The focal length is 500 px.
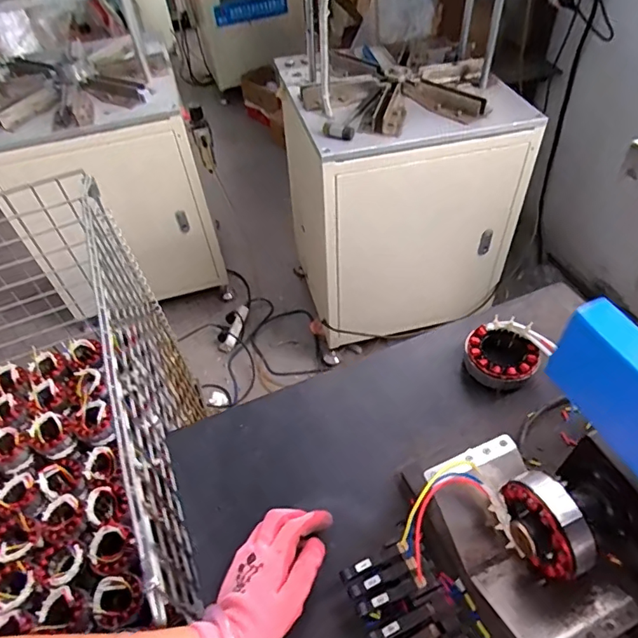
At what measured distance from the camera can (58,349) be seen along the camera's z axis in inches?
47.57

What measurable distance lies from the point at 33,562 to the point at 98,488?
16.1cm

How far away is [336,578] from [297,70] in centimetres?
130.6

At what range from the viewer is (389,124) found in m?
1.131

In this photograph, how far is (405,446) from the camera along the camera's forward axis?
57.0cm

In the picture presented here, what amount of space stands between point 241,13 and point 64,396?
7.336ft

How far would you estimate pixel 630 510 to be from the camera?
41.6 centimetres

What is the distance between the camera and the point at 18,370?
3.763ft

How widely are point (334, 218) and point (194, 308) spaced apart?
32.07 inches

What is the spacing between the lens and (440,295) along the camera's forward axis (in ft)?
4.802

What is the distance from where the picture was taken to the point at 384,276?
55.59 inches

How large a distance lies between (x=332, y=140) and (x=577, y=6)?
859 mm

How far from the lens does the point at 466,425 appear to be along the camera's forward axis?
0.579 meters

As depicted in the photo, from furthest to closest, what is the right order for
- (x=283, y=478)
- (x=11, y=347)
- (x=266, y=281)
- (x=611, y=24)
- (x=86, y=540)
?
1. (x=266, y=281)
2. (x=611, y=24)
3. (x=11, y=347)
4. (x=86, y=540)
5. (x=283, y=478)

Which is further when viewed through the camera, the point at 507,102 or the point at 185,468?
the point at 507,102

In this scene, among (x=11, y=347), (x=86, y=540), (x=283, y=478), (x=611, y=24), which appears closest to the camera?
(x=283, y=478)

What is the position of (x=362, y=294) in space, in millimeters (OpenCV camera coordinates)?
(125, -70, 1429)

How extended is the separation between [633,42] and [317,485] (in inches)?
63.57

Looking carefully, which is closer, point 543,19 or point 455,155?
point 455,155

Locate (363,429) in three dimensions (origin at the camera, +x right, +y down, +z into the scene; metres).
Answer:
(0.053, 0.131, 0.586)

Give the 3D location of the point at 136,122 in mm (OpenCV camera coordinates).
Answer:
(-480, -519, 1310)

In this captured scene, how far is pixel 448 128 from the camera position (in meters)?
1.139
